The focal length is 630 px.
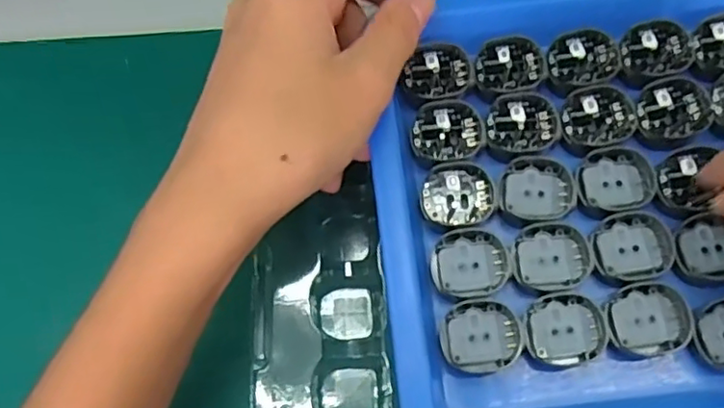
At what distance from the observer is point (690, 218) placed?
0.235m

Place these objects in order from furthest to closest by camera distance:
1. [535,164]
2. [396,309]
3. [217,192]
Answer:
[535,164], [396,309], [217,192]

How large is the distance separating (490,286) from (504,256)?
0.012 metres

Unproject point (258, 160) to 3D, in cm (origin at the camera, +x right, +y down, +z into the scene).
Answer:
(-3.1, -1.3, 18.9)

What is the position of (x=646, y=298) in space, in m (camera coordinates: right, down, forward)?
(0.102, 0.034, 0.228)

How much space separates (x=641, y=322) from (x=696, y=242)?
0.038 meters

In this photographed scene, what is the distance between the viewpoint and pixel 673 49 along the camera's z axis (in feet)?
0.847

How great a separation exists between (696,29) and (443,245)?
0.140 meters

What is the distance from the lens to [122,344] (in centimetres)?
17.8

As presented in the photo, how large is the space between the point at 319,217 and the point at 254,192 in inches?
2.70

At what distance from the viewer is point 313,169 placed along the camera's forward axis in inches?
7.83

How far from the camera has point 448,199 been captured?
0.790ft

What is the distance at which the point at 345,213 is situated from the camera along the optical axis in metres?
0.259

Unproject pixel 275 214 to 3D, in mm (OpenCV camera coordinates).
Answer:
(-27, 3, 196)

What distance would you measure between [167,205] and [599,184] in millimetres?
159

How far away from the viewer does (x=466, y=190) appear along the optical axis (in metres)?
0.242

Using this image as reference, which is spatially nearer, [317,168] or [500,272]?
[317,168]

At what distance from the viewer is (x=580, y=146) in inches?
9.69

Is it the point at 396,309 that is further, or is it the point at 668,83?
the point at 668,83

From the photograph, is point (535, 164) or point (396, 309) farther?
point (535, 164)

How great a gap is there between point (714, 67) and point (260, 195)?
191mm

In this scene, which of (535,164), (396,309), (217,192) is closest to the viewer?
(217,192)

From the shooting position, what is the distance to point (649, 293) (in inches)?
8.99
